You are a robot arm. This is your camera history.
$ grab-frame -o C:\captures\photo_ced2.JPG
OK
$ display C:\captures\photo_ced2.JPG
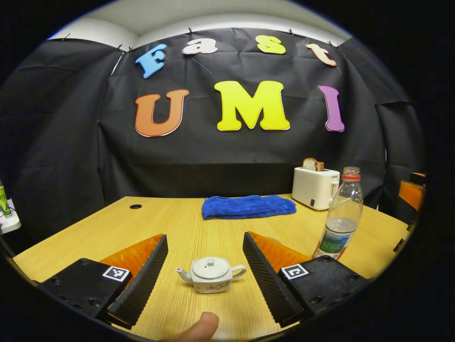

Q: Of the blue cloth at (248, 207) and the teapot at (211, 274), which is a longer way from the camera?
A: The blue cloth.
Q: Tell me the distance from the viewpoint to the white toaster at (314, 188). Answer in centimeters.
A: Roughly 46.0 cm.
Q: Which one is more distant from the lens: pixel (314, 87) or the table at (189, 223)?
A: Pixel (314, 87).
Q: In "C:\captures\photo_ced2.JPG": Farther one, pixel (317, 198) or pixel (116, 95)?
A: Pixel (116, 95).
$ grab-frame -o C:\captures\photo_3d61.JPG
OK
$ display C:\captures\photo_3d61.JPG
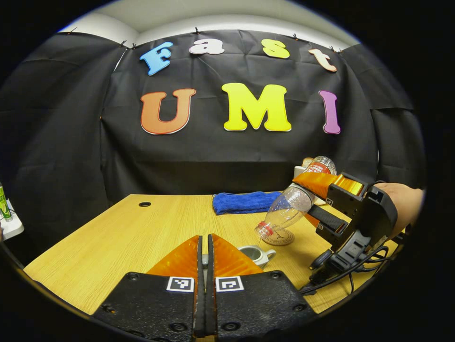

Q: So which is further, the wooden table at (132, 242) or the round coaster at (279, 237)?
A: The round coaster.
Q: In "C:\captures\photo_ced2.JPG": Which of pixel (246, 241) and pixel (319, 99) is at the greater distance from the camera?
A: Pixel (319, 99).
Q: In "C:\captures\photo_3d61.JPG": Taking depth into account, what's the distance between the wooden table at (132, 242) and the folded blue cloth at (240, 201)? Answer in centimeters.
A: Roughly 37.6 cm.
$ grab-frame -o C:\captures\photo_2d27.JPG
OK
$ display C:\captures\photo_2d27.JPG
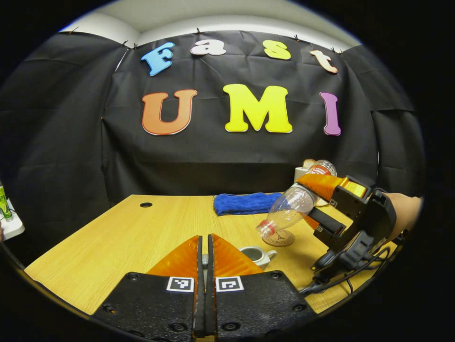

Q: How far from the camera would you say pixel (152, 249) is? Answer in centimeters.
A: Roughly 25.5 cm.
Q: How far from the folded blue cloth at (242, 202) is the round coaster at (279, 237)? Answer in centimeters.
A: Roughly 21.0 cm.
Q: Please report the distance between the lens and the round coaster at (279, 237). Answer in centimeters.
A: Roughly 33.3 cm.
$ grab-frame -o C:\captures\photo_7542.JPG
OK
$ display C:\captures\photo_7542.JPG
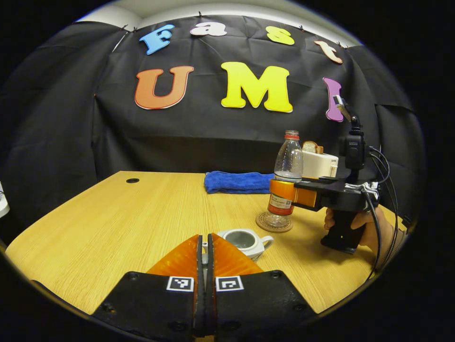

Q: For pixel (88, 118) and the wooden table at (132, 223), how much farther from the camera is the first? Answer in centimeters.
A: Roughly 20.9 cm.
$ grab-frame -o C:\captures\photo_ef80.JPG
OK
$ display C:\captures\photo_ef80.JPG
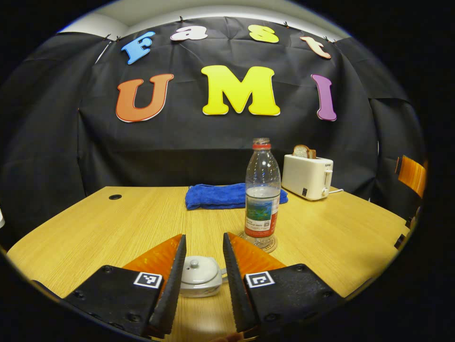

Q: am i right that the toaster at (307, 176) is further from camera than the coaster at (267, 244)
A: Yep.
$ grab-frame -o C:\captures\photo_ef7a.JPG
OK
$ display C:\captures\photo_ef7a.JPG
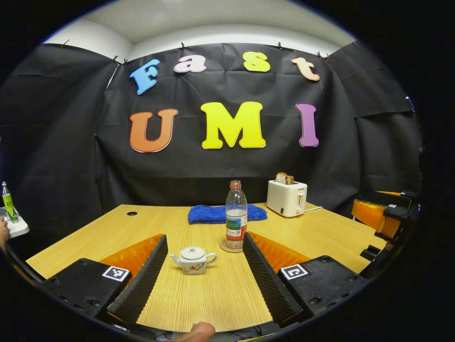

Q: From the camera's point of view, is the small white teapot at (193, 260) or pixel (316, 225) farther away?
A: Pixel (316, 225).
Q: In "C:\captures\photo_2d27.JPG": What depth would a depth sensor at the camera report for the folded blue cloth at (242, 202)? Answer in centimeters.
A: Roughly 51.5 cm.
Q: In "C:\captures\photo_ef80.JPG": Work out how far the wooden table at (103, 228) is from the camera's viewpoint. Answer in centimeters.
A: Roughly 23.3 cm.
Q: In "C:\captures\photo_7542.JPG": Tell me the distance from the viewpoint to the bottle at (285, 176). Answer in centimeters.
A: Roughly 24.9 cm.
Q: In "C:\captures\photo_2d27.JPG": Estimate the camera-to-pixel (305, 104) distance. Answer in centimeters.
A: Roughly 65.2 cm.
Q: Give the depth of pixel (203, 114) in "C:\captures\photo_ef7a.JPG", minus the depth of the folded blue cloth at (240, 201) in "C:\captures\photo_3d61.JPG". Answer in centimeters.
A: 21.8 cm.
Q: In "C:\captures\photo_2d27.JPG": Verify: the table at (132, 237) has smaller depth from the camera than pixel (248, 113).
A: Yep.
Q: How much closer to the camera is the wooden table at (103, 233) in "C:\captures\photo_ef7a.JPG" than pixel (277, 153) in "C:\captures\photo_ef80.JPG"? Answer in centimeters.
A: 26.9 cm.
